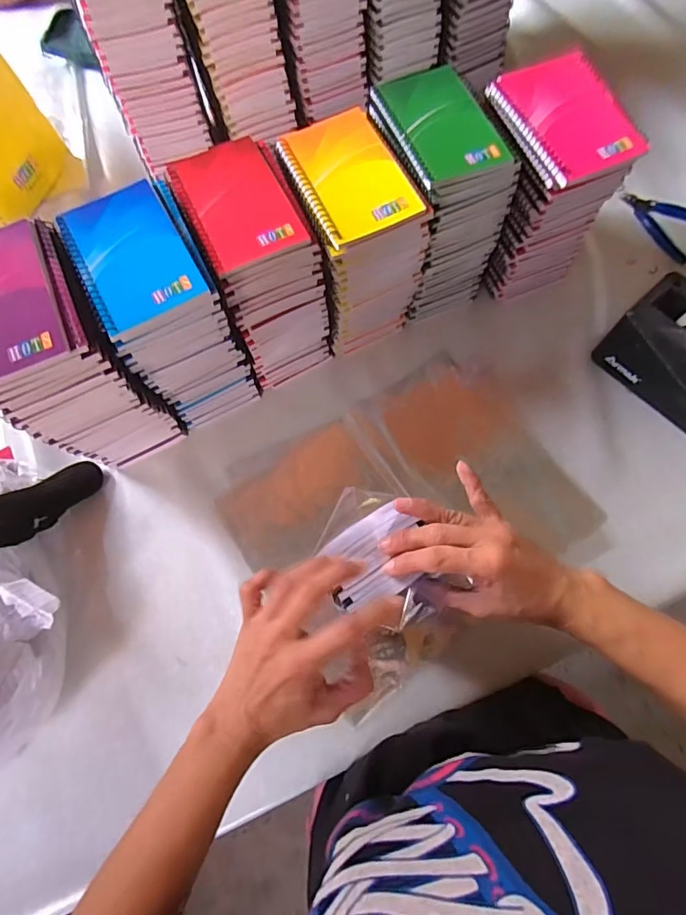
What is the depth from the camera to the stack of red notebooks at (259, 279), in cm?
48.7
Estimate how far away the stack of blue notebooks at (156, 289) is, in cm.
46.5
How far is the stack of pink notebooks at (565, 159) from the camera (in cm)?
50.7
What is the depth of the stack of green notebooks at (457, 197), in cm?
49.9
